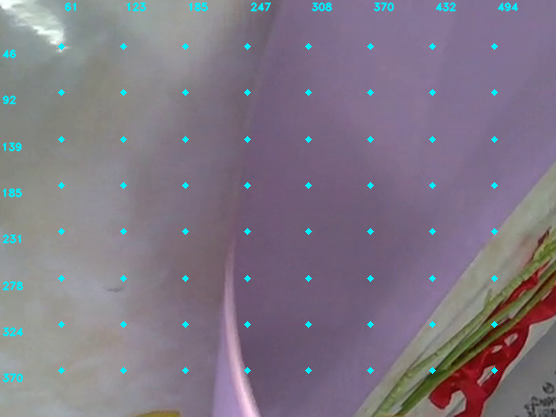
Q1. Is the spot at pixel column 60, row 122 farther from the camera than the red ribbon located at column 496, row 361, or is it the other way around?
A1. the red ribbon located at column 496, row 361

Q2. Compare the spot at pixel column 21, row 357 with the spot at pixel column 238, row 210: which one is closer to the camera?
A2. the spot at pixel column 21, row 357

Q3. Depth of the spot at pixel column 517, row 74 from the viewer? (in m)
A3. 0.258 metres

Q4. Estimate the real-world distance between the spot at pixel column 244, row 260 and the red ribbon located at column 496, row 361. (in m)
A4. 0.377 metres

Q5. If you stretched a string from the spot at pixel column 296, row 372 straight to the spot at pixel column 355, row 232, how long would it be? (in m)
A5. 0.094 metres

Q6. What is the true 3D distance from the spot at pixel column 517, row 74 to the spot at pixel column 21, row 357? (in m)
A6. 0.236 metres

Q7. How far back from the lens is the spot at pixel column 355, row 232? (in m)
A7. 0.247 metres

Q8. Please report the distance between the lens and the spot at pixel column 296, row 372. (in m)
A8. 0.293 metres

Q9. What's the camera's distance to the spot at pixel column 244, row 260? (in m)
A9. 0.207 metres

